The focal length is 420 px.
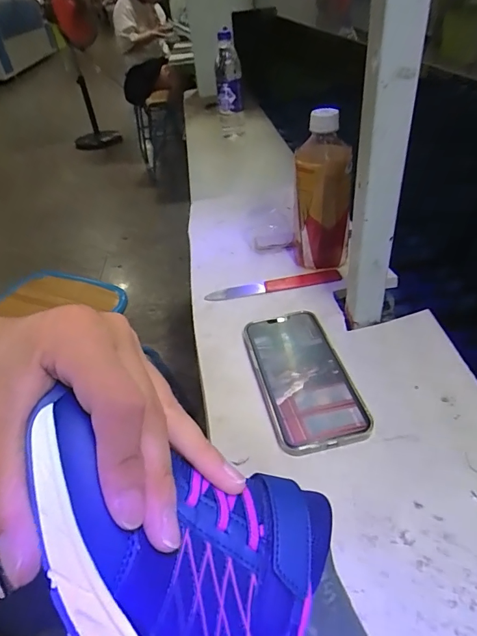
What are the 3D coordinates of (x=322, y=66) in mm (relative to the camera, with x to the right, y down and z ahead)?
(194, -580, 964)

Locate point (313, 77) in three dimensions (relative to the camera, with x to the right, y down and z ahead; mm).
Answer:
(187, -599, 1044)

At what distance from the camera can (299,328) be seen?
445mm

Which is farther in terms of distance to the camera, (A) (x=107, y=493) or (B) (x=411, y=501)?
(B) (x=411, y=501)

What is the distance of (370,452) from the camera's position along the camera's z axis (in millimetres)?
342

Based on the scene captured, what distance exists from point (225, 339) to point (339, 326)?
0.125 metres

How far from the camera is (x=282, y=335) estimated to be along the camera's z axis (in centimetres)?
43.9

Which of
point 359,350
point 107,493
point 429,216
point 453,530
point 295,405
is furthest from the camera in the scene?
point 429,216

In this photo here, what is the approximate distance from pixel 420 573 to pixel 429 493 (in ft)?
0.189

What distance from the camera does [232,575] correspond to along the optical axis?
18.6 cm

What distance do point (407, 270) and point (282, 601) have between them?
1.854 ft

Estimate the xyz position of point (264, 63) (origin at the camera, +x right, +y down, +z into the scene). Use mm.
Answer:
(72, -710, 1168)

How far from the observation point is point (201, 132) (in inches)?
45.51

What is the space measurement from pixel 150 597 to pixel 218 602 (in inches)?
1.26

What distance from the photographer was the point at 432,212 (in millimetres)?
778

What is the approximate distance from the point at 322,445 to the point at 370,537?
74 mm

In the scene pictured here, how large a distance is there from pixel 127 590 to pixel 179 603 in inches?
0.94

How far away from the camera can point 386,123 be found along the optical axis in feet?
1.072

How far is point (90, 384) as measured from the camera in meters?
0.167

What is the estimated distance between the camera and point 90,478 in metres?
0.168

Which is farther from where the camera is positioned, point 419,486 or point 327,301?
point 327,301

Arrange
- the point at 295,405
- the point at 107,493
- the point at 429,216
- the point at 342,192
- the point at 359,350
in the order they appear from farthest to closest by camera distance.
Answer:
the point at 429,216 > the point at 342,192 > the point at 359,350 > the point at 295,405 > the point at 107,493

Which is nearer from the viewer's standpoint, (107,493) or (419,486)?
(107,493)
